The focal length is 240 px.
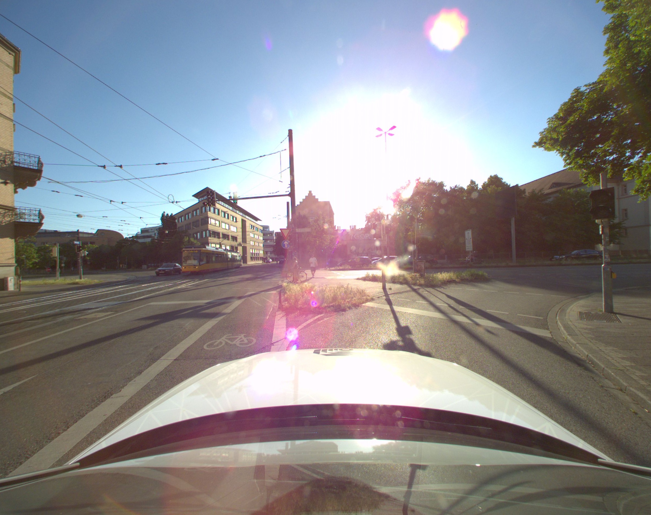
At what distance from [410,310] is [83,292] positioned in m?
17.4

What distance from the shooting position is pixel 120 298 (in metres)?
10.6

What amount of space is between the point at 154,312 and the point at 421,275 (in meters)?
12.2

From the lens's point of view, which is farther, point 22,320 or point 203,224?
point 203,224

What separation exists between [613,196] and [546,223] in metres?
38.8

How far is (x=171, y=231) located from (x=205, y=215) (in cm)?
981

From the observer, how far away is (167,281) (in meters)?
19.9

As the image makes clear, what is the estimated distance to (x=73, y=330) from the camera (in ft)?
18.0

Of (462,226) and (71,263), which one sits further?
(71,263)

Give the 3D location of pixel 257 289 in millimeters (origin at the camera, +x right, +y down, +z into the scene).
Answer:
(-3861, 1726, 12868)

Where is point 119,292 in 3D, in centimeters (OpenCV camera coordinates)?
(-1087, 186, 1258)

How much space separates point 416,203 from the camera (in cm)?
5925

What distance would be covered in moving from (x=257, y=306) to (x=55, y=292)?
587 inches

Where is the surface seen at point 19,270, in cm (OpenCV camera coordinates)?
(-1999, 90, 1567)

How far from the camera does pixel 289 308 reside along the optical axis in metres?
7.37

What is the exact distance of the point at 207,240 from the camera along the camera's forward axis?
220 ft

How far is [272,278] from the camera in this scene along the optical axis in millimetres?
19334

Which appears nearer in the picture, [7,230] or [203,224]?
[7,230]

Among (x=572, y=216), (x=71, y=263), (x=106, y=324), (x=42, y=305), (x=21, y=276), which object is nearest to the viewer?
(x=106, y=324)

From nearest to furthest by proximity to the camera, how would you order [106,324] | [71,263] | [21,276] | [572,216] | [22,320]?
1. [106,324]
2. [22,320]
3. [21,276]
4. [572,216]
5. [71,263]

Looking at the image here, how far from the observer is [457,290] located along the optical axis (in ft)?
34.5

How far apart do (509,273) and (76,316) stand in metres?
22.0

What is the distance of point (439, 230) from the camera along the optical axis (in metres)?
49.5
